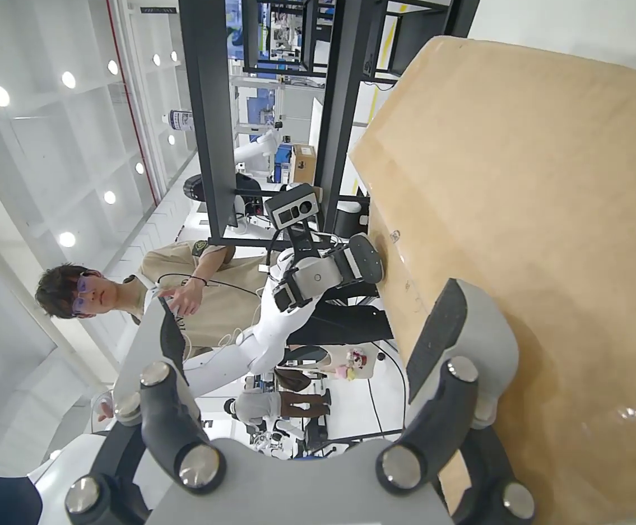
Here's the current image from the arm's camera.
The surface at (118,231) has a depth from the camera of 4.7 m.
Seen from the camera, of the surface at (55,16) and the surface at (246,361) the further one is the surface at (55,16).
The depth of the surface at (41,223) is 3.4 m.
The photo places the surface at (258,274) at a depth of 1.0 m.
